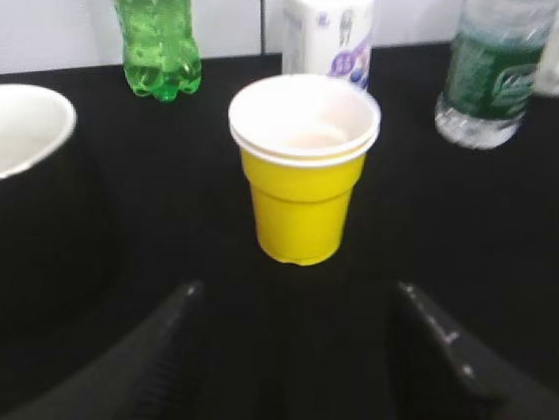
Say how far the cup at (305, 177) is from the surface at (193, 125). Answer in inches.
Best guess: 6.8in.
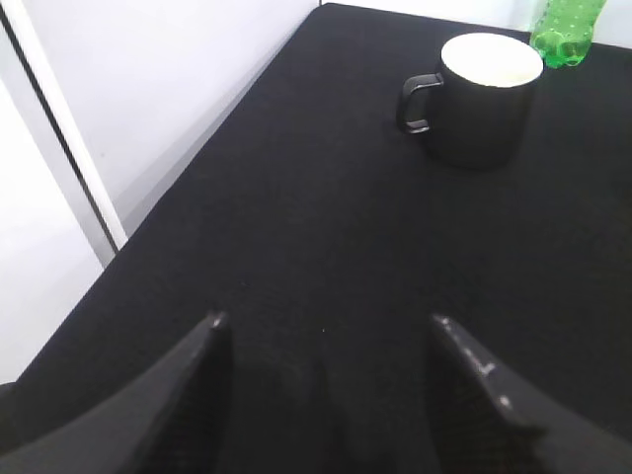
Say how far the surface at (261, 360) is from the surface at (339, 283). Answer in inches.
Best guess: 3.0in.
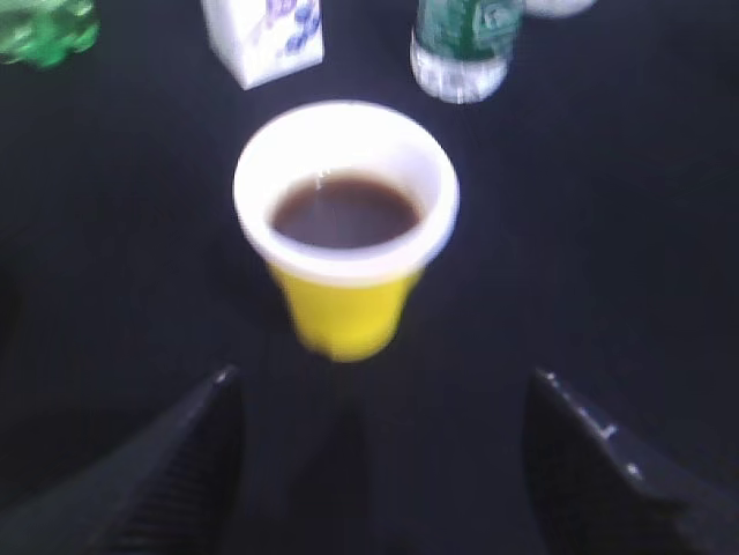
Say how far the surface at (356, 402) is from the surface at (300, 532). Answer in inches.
Best guess: 2.0in.
